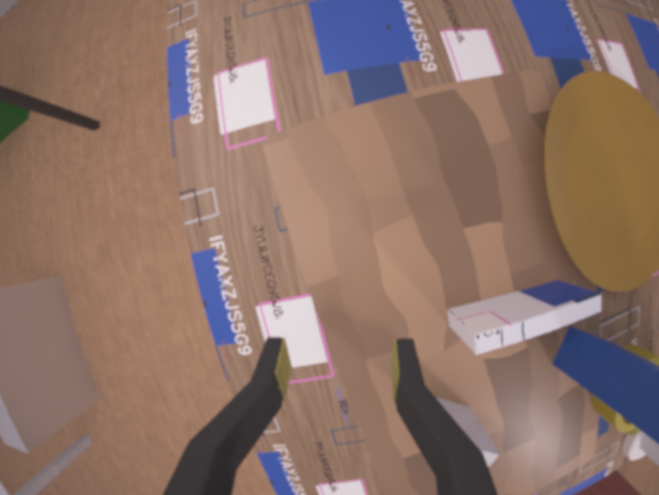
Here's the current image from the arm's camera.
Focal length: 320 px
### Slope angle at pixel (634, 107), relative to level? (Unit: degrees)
22

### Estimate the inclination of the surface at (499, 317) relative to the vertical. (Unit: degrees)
0

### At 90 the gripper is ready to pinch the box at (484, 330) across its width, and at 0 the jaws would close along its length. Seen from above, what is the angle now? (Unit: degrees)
11

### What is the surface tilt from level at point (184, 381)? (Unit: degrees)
0

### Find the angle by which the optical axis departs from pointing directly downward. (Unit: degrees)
6

